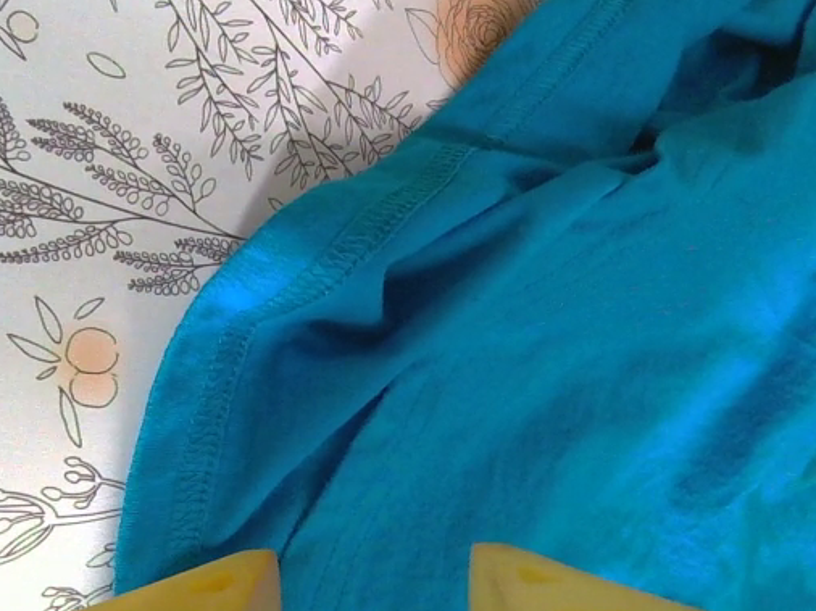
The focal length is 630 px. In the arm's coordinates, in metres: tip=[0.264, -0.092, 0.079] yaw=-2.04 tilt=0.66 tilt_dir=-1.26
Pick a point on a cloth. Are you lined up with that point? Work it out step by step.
Cloth: pixel (571, 332)
Where the gripper would land, going straight down: (256, 499)
Offset right in the image ≈ 0.100 m
Offset up in the image ≈ 0.037 m
Image right, in the arm's axes = (cos(yaw), sin(yaw)) = (cos(-2.04), sin(-2.04)) = (-0.452, -0.892)
Image up, in the arm's axes = (-sin(yaw), cos(yaw)) = (0.892, -0.452)
Move = offset right * image right + offset up * image up = 0.100 * (-0.452, -0.892) + 0.037 * (0.892, -0.452) = (-0.012, -0.106) m
Goal = tip + move = (0.264, -0.092) + (-0.012, -0.106) = (0.252, -0.198) m
Distance to move = sqrt((-0.012)^2 + (-0.106)^2) = 0.107 m
Lined up (within 0.02 m)? 0.107 >= 0.02, so no
